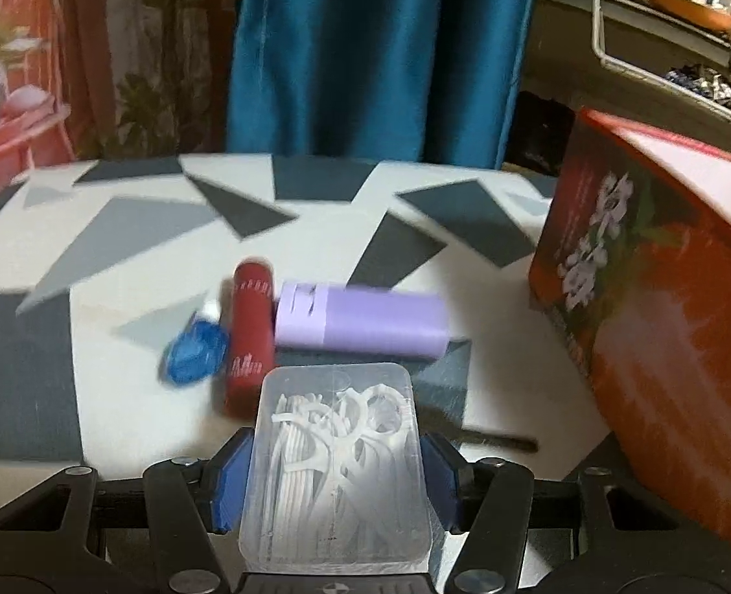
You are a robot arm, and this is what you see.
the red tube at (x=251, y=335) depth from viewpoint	21.6 centimetres.
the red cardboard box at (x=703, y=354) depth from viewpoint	15.8 centimetres.
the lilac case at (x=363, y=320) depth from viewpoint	23.4 centimetres.
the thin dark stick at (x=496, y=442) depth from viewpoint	20.7 centimetres.
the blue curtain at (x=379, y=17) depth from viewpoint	38.4 centimetres.
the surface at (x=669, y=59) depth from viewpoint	58.2 centimetres.
